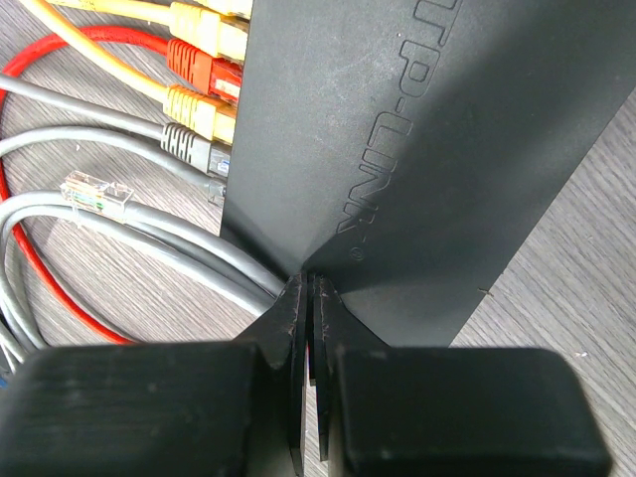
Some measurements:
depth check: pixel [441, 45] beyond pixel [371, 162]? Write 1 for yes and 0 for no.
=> 0
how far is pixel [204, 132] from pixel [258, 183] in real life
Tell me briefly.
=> Close to 1.1 inches.
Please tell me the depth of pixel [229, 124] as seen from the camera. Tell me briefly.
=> About 5.5 inches.
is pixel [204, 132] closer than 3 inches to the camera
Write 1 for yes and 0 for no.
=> 0
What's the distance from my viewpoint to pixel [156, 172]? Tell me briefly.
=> 7.3 inches, roughly.
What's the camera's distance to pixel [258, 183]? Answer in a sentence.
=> It's 5.6 inches away.
